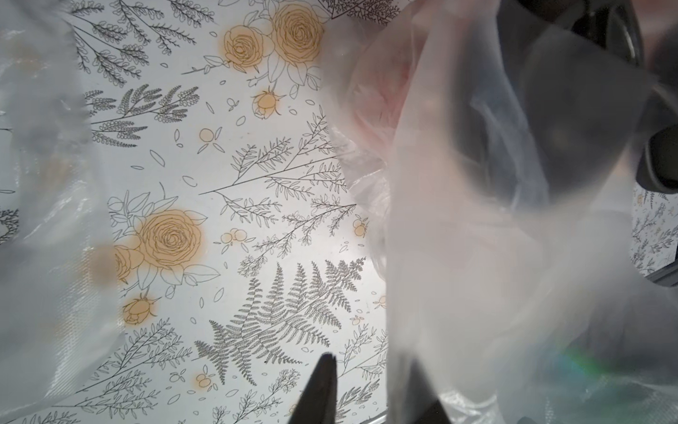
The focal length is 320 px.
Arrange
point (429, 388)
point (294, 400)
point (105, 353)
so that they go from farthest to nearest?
point (294, 400), point (105, 353), point (429, 388)

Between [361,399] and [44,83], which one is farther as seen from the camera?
[361,399]

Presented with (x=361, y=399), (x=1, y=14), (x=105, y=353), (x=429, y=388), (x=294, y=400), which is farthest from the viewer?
(x=361, y=399)

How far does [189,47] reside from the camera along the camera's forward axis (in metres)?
0.218

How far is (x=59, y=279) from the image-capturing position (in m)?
0.234

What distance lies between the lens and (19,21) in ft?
0.621

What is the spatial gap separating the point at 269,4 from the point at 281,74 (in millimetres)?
45

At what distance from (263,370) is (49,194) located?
0.208m

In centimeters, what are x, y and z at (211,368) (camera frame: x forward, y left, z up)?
(29.3, 10.7, -12.3)

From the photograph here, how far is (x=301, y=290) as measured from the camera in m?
0.300

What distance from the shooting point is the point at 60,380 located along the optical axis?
0.834 feet

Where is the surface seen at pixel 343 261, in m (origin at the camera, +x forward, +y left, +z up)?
(0.307, -0.005, -0.043)

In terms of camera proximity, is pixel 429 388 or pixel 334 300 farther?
pixel 334 300

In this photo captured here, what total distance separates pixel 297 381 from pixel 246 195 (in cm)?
18.2

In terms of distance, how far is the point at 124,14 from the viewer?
20.3 centimetres

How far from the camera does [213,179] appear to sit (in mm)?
249

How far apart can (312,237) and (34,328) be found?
7.73 inches

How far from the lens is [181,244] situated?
255 mm

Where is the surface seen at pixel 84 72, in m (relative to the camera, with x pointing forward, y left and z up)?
(0.205, 0.157, 0.082)

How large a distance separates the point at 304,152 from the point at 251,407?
0.228 meters

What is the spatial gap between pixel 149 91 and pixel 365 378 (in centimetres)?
31.9

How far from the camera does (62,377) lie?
25.4 cm

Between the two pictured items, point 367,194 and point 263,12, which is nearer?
point 263,12
